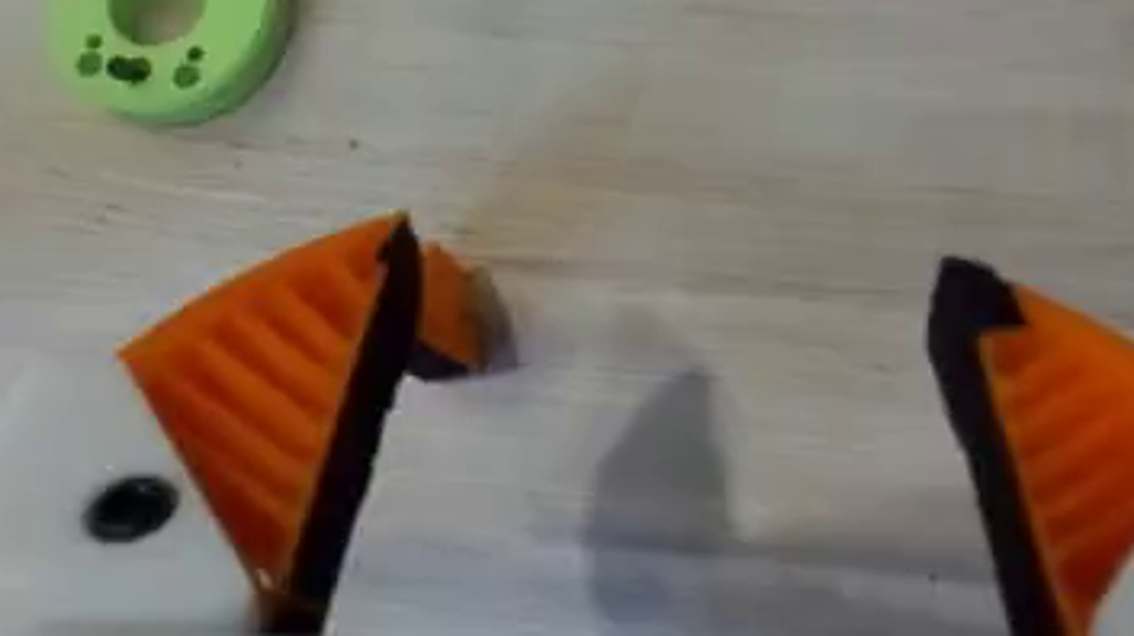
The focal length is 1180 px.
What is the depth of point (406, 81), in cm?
44.6
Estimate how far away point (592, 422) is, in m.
0.407
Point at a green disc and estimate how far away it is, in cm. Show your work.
Pixel: (155, 72)
Endpoints: (49, 12), (287, 12)
Apparent size = 287 − 49 = 238 px
Actual size ≈ 9.1 cm
Distance = focal length × actual size / apparent size = 1180 × 9.1 / 238 = 45.1 cm
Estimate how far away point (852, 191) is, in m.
0.421
